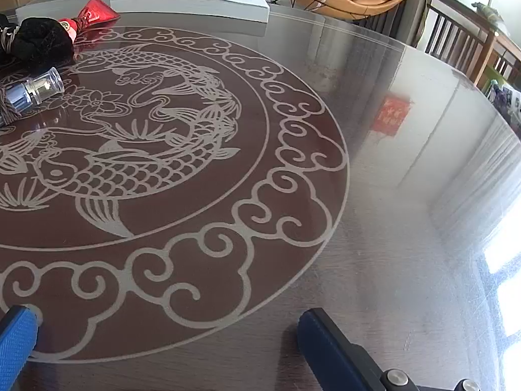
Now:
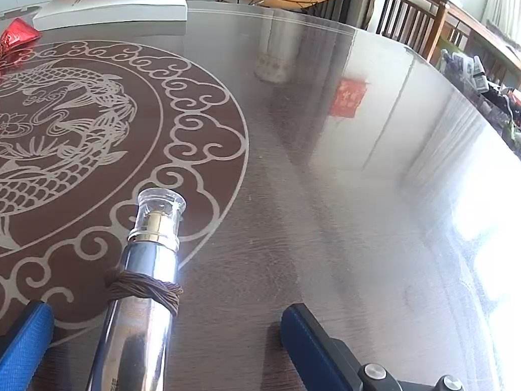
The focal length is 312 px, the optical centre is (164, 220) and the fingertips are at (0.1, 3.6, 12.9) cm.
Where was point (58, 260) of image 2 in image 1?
[179, 254]
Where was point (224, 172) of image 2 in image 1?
[330, 183]
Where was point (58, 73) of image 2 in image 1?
[149, 57]
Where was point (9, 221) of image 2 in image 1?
[118, 206]
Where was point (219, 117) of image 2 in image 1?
[320, 127]
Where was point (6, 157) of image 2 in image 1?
[106, 137]
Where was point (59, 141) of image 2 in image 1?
[165, 127]
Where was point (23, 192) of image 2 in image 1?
[131, 176]
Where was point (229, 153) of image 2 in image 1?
[334, 165]
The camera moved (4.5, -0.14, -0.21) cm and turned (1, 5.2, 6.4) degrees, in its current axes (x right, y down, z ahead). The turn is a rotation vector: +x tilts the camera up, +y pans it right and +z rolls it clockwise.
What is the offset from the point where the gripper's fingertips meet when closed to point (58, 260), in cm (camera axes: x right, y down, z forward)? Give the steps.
Match in image 1: (179, 254)
Lens distortion: small
Without the rotation = (179, 254) rotated by (-1, -5.2, -6.4) degrees = (155, 259)
Disparity in x = 155 - 58 = 97 px
Pixels from centre = 155 - 164 = -9 px
Depth = (focal length * move right - pixels from centre * move ahead) / disparity = (312 * 4.5 - (-9) * (-0.21)) / 97 = (1404 - 1.89) / 97 = 1402.11 / 97 = 14.5 cm
Right of the camera ≈ -5.1 cm
Down from the camera ≈ 1.9 cm
From the fingertips = (right, down, depth) - fingertips = (-5.1, 1.9, 14.5) - (0.1, 3.6, 12.9) = (-5.2, -1.7, 1.6) cm
Between the fingers? no
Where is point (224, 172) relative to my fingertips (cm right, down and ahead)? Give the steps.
Match in image 1: (330, 183)
Lens distortion: too large to triangulate
Depth by eye ≈ 17.0 cm
Right of the camera = (x - centre x) * depth / focal length = (224 - 164) * 17.0 / 312 = 3.3 cm
Down from the camera = (y - centre y) * depth / focal length = (172 - 220) * 17.0 / 312 = -2.6 cm
From the fingertips = (right, down, depth) - fingertips = (3.3, -2.6, 17.0) - (0.1, 3.6, 12.9) = (3.2, -6.2, 4.1) cm
Between the fingers? no
